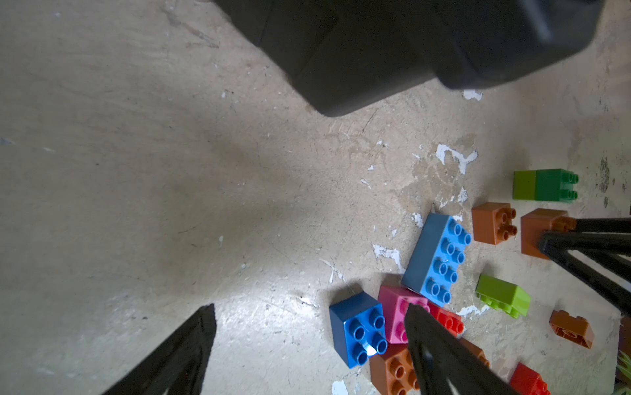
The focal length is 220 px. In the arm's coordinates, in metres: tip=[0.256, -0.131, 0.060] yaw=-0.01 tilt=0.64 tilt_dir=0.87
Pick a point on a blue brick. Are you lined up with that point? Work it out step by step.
Blue brick: pixel (359, 327)
Spot straight below the gripper: (279, 279)
Gap right in the image ≈ 0.045 m
Gap up in the image ≈ -0.029 m
Image right, in the arm's axes = (cos(yaw), sin(yaw)) = (cos(-0.01), sin(-0.01)) = (1.000, -0.010)
Image up, in the arm's axes = (-sin(yaw), cos(yaw)) = (0.010, 1.000)
Move = gap right · image right + gap up · image up = 0.045 · (1.000, -0.010) + (-0.029) · (0.010, 1.000) = (0.045, -0.029) m
Goal = tip + move = (0.256, -0.131) + (0.045, -0.029) = (0.301, -0.160) m
Length of the move = √(0.045² + (-0.029)²) = 0.054 m
Lined up (within 0.02 m)? 0.054 ≥ 0.02, so no
